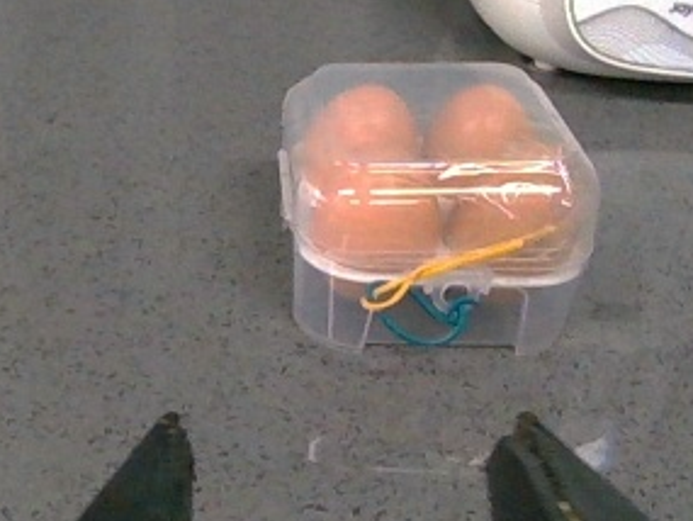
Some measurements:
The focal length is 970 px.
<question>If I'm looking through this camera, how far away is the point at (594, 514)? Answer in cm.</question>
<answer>~8.4cm</answer>
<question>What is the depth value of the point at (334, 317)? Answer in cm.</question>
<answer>~32.1cm</answer>
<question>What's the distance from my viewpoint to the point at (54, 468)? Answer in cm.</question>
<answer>~26.7cm</answer>
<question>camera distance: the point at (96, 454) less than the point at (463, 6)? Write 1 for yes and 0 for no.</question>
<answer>1</answer>
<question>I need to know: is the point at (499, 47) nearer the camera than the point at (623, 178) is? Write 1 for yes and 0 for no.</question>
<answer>0</answer>
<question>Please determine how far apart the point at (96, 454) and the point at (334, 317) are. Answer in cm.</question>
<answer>~9.0cm</answer>
